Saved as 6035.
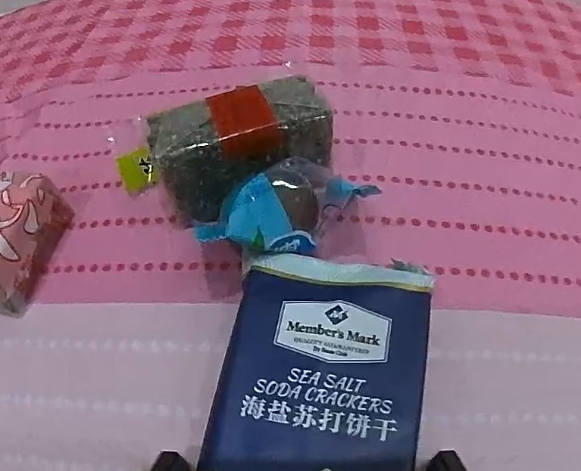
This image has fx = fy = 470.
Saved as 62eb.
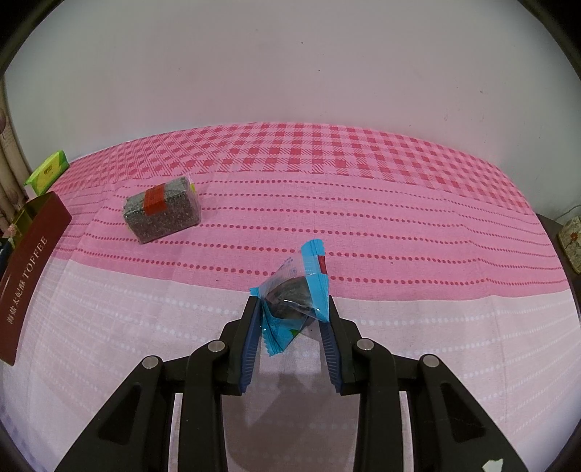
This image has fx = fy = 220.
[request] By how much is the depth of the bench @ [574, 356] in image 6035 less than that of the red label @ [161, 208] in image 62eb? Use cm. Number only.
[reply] 2.0
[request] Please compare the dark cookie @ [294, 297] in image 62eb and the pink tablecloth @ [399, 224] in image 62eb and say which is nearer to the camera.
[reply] dark cookie
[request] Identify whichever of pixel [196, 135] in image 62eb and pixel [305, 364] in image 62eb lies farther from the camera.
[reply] pixel [196, 135] in image 62eb
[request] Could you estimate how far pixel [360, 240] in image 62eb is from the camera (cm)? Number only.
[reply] 15.9
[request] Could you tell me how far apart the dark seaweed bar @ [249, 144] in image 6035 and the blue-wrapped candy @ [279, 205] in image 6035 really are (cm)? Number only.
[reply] 2.4
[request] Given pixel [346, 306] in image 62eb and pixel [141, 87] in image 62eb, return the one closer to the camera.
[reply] pixel [346, 306] in image 62eb
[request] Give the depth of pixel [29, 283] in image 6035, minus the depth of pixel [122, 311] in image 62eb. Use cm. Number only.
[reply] 2.8
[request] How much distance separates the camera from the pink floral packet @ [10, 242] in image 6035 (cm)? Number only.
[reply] 14.2
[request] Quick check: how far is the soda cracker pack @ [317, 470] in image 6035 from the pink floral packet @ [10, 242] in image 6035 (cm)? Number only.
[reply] 12.6
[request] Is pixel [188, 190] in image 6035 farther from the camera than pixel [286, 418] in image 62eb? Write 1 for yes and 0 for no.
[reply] 1
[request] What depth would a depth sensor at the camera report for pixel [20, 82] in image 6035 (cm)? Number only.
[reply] 24.8
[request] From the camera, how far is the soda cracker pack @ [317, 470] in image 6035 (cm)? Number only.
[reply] 9.9
